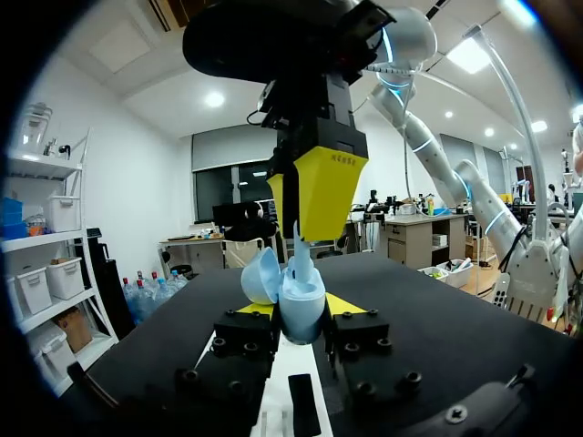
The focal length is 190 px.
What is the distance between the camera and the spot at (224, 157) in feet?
9.4

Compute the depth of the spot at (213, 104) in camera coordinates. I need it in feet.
6.4

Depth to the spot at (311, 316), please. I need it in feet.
0.3

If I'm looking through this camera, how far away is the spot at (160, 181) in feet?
7.4

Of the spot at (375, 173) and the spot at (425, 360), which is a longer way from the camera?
spot at (375, 173)

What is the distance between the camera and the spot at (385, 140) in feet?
9.2

